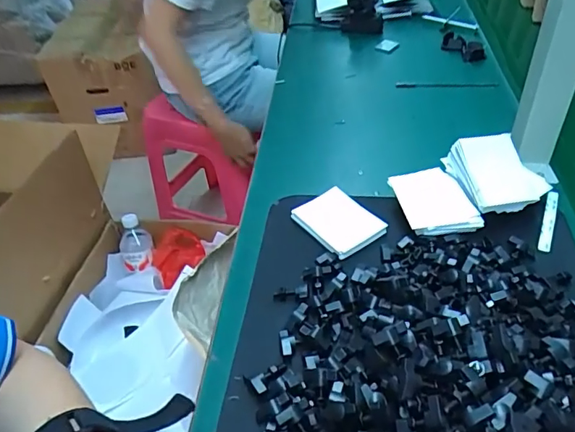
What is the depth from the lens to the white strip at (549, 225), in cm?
48.5
